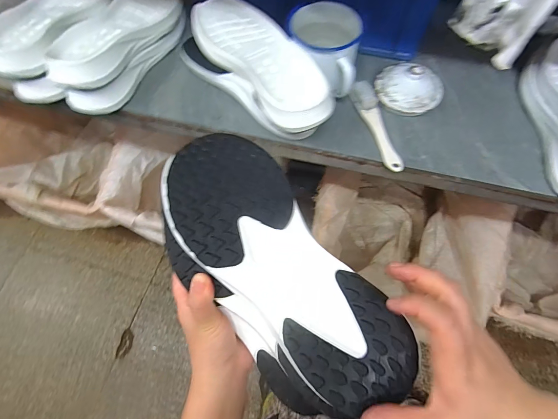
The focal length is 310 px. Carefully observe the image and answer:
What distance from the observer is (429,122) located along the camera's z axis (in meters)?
0.497

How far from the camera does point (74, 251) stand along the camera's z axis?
1.448 m

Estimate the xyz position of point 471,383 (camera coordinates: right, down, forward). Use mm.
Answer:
(127, 115, 200)

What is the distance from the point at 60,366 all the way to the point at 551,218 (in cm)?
200.0

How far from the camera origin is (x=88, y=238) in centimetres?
146.5

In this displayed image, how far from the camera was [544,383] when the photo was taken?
1.170 meters

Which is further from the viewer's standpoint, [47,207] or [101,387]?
[101,387]

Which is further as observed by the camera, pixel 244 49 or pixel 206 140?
pixel 244 49

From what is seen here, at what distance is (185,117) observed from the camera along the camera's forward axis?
0.515m

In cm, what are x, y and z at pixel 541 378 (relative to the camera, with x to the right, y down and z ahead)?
(101.7, 65.5, 117.6)

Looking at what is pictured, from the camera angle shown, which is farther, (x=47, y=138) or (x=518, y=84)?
(x=47, y=138)

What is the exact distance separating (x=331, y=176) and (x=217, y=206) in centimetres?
64.5

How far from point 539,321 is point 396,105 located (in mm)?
706

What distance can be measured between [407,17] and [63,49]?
518mm

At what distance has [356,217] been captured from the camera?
1119mm

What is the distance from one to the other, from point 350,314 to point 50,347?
1528mm

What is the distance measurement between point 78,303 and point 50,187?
22.50 inches

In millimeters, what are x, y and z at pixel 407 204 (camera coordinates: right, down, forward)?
(437, -14, 1058)

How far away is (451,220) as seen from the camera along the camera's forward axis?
0.909m

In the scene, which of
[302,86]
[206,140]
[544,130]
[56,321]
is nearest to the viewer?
[206,140]

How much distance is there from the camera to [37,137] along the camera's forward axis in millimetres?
1155

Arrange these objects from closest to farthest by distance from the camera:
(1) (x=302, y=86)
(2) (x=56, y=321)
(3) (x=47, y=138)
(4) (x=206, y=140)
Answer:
1. (4) (x=206, y=140)
2. (1) (x=302, y=86)
3. (3) (x=47, y=138)
4. (2) (x=56, y=321)

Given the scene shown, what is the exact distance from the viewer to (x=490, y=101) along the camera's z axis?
1.718 feet
